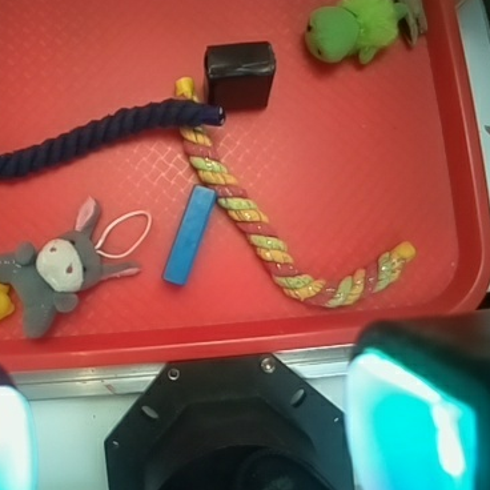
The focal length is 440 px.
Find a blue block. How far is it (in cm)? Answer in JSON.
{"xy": [188, 237], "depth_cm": 27.7}
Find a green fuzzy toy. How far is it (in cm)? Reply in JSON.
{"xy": [356, 24], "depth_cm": 28.8}
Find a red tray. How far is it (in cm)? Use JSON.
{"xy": [454, 173], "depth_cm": 30.0}
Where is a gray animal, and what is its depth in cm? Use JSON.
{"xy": [56, 268], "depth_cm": 26.6}
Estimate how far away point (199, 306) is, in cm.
29.3
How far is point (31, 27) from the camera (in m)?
0.30
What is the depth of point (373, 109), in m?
0.30
